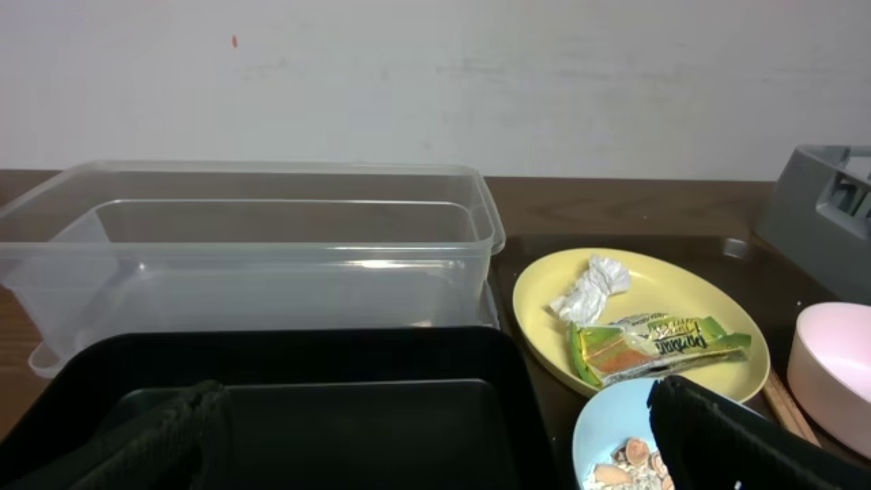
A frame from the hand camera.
1. What distance along the pointing axis separates the jaws from the twisted white tissue? In meters, please. Answer in a sentence.
The along-axis distance from the fingertips to the twisted white tissue works out to 0.253 m.
2. How should I move, left or right, to get my gripper in line with the twisted white tissue? Answer in a sentence.
To bring the tool in line with the twisted white tissue, nudge it right.
3. How far ahead of the fingertips, in the direction they point, is the light blue bowl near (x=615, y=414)? In meters, please. Answer in a sentence.
Depth-wise, along the approach, the light blue bowl lies in front of the fingers by 0.115 m.
4. In the left-right direction, how far is the light blue bowl from the fingers? In meters, please. Answer in a sentence.
The sideways correction needed to align the end effector with the light blue bowl is 0.103 m right.
5. Which way, up or down in the wrist camera picture, should the jaws move so they point straight at the light blue bowl? Answer in a sentence.
To face the light blue bowl head-on, the arm should shift in its camera frame down.
6. Do I correct left or right to get aligned with the black tray near (x=376, y=409)? Answer in a sentence.
From the hand's current position, the black tray near (x=376, y=409) is to the left.
7. If the gripper moves 0.3 m in the direction it points, is it still short of the black tray near (x=376, y=409), or not?
no
